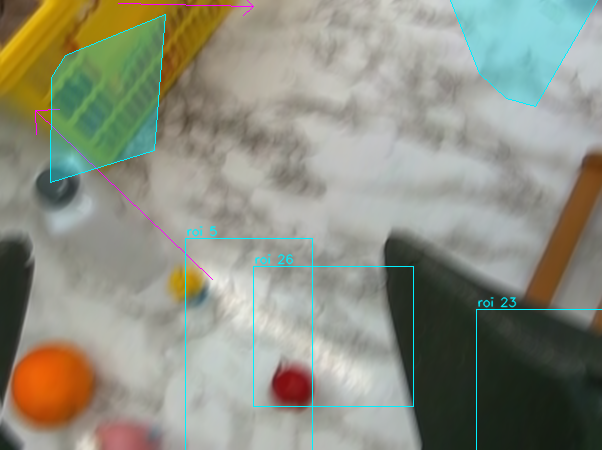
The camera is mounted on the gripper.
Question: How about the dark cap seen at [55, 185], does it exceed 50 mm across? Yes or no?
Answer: No.

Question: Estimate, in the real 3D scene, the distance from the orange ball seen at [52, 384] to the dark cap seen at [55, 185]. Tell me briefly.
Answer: ~185 mm

